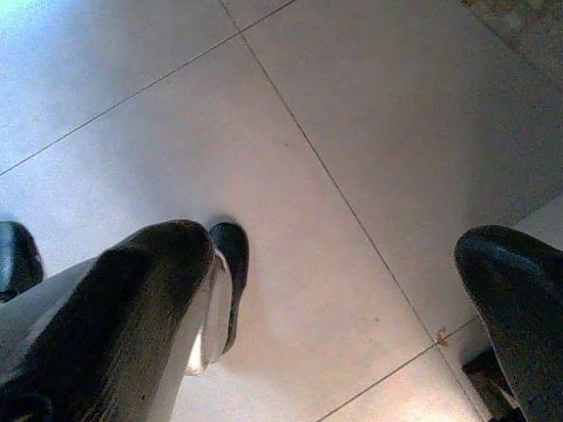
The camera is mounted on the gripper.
### Would you say the tiled floor near x=309, y=86 lies more than 140cm from where the camera is?
No.

### How far away from the viewer does the spot at x=422, y=257 sit?
63.4cm.

### I'm checking: the spot at x=365, y=106 further than 140cm from the camera?
No.

### Which is nearer to us in this shot, the spot at x=342, y=90 or the spot at x=504, y=285?
The spot at x=504, y=285.

### Give me the range from the camera to the spot at x=405, y=60.
63.7cm.

